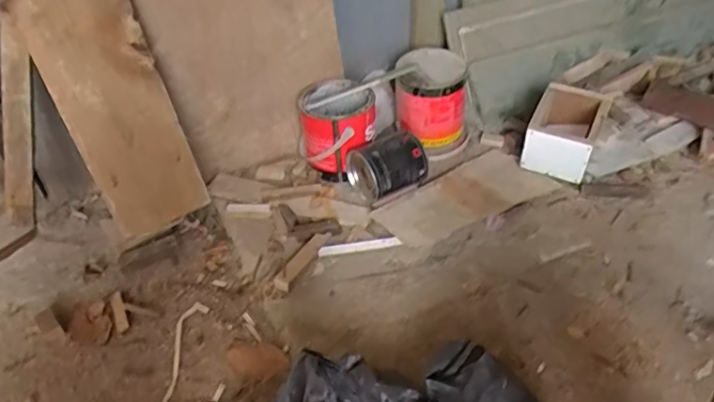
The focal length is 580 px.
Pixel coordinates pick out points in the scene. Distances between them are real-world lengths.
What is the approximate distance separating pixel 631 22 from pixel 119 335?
1324 millimetres

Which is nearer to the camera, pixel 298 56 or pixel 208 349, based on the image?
pixel 208 349

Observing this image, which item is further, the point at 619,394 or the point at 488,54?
the point at 488,54

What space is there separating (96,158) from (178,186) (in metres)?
0.161

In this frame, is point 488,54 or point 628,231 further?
point 488,54

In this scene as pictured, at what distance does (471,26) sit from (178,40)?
624 mm

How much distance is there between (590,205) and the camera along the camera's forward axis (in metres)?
1.086

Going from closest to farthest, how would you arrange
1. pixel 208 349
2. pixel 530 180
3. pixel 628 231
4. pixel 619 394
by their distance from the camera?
pixel 619 394
pixel 208 349
pixel 628 231
pixel 530 180

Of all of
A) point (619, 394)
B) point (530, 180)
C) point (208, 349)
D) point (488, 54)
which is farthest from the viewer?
point (488, 54)

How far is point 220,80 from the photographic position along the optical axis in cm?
115.1

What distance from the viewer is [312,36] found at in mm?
1179

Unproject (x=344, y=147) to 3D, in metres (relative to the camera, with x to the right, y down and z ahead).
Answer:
(-0.025, -0.104, 1.132)

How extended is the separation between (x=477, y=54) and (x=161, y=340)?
0.876m

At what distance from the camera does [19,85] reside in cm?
100.5

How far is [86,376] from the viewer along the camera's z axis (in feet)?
3.001

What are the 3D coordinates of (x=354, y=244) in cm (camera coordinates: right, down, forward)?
(-0.4, 7.9, 103.9)

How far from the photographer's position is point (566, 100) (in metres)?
1.155

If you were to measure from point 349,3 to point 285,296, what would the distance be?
0.623 meters

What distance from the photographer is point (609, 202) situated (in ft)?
3.569

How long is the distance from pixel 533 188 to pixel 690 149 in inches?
14.09

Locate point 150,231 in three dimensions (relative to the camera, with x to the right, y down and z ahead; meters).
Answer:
(-0.404, 0.060, 1.126)

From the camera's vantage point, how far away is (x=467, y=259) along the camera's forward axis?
99.9 centimetres

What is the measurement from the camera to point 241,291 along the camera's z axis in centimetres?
101.5
